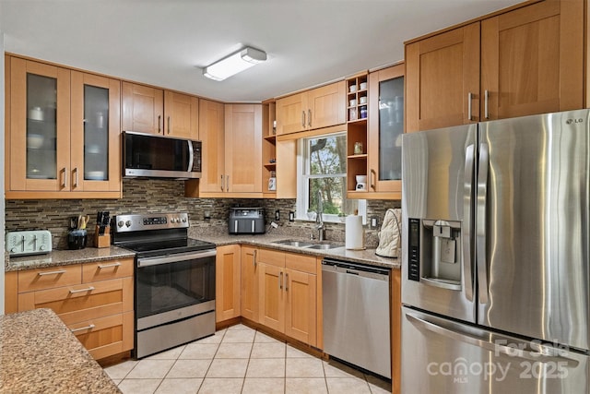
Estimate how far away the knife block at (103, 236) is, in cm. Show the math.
Endpoints: (102, 226), (102, 248)
True size: about 18.9 cm
Size in the image = 248 - 226 = 22 px
Focal length: about 350 px
Distance from the camera = focal length * true size / size in the image = 350 * 18.9 / 22 = 300.7 cm
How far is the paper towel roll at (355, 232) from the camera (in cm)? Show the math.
Endpoints: (354, 214), (354, 250)
True size: about 29.0 cm
Size in the image = 250 - 214 = 36 px
Distance from the camera = focal length * true size / size in the image = 350 * 29.0 / 36 = 281.9 cm
